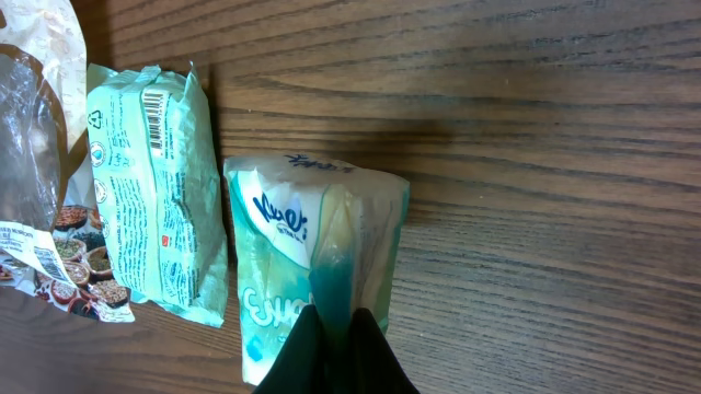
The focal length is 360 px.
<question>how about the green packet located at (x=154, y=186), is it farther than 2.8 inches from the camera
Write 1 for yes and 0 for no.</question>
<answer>1</answer>
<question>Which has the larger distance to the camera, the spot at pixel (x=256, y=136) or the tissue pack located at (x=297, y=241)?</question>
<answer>the spot at pixel (x=256, y=136)</answer>
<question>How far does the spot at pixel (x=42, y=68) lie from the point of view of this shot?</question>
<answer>about 6.6 inches</answer>
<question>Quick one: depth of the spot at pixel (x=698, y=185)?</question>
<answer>about 4.4 inches</answer>
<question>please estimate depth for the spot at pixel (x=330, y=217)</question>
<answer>about 3.3 inches</answer>
